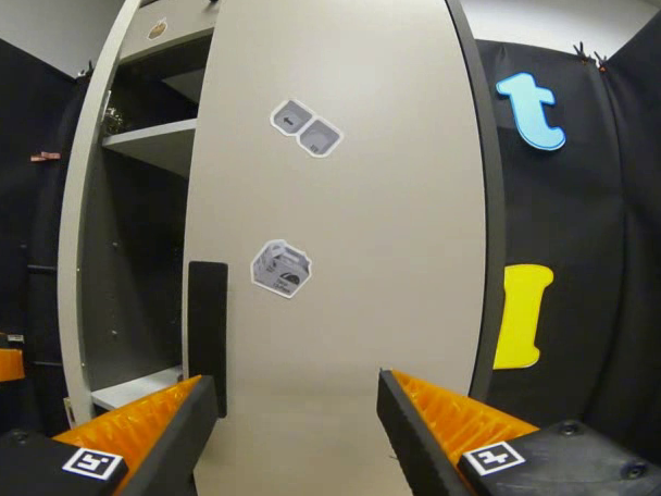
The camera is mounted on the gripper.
Compared with point x=537, y=414, is point x=96, y=362 closer to the camera? Reply YES or NO.
=> YES
Who is nearer to the camera, point x=539, y=144 or point x=150, y=8?
=> Point x=150, y=8
Is it point x=117, y=273 or point x=44, y=220 that's farther from the camera?
=> Point x=44, y=220
From this vantage point, how far off is point x=532, y=145? (Unit: inches)
=> 30 inches
